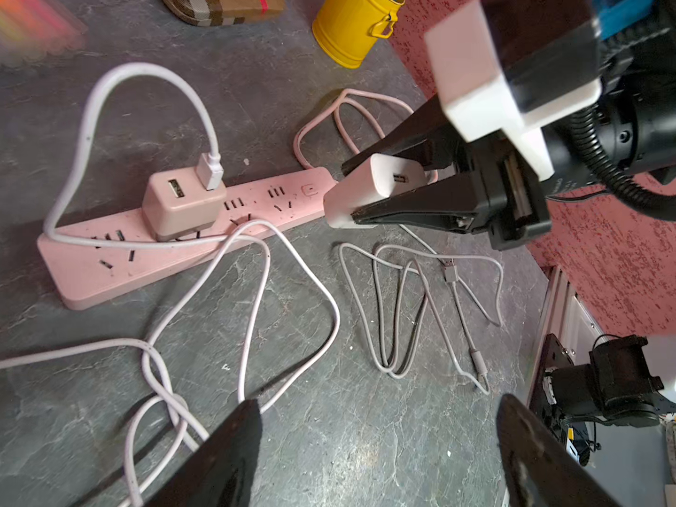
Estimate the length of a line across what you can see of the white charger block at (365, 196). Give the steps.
Real span ≈ 6.9 cm
Opposite edges: (330, 225), (410, 160)
Apparent span = √((410 − 330)² + (225 − 160)²) = 103 px
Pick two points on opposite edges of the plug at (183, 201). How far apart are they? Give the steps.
Real span ≈ 4.1 cm
Opposite edges: (174, 169), (193, 231)
Apparent span = √((193 − 174)² + (231 − 169)²) = 65 px
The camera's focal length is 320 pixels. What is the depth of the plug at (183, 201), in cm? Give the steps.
Depth = focal length × real span ÷ apparent span = 320 × 4.1 ÷ 65 = 20.2 cm
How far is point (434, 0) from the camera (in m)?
0.65
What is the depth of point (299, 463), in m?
0.24
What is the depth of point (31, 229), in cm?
20.0
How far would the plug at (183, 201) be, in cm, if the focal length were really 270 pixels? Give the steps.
Depth = focal length × real span ÷ apparent span = 270 × 4.1 ÷ 65 = 17.0 cm
